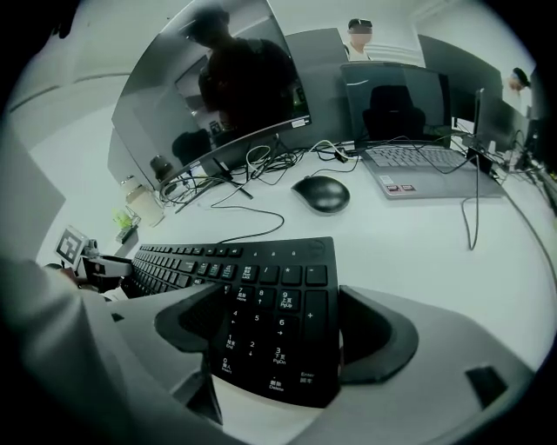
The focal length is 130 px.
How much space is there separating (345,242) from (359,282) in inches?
1.80

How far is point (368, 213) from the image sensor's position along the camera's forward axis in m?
0.150

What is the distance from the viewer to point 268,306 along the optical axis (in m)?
0.094

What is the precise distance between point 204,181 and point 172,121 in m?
0.269

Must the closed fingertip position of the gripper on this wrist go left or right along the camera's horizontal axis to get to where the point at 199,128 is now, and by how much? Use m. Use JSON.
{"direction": "left", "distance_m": 0.179}

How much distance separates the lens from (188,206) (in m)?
0.386

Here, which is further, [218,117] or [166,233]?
[166,233]

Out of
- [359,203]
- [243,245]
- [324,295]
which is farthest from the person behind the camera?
[359,203]

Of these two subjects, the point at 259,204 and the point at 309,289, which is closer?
the point at 309,289

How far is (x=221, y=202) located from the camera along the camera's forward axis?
30.8cm

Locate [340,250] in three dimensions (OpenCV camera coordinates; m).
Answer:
(0.064, 0.031, 0.130)

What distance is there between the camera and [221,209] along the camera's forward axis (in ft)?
0.933

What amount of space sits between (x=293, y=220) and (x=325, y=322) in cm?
13.1

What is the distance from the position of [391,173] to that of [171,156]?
542 mm

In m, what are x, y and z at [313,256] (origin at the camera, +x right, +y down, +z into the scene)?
(0.029, 0.031, 0.110)

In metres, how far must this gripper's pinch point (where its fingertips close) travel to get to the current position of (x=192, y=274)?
0.092

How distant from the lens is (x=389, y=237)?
0.119 meters

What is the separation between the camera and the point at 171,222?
0.351 meters

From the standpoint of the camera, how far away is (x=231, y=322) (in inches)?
3.59

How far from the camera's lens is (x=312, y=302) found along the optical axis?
3.53 inches

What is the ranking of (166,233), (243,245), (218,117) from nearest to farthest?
(243,245) < (218,117) < (166,233)

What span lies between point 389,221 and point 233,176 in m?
0.461

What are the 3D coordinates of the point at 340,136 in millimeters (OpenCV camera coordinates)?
(190, -269, 352)

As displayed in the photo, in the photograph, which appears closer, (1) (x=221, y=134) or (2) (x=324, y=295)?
(2) (x=324, y=295)

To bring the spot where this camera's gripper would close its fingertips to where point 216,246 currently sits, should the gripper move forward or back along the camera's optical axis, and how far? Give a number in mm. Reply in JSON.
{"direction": "forward", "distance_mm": 29}

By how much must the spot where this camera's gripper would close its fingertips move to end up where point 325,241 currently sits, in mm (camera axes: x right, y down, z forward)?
(48, -35, 9)

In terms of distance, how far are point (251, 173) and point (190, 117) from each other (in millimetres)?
227
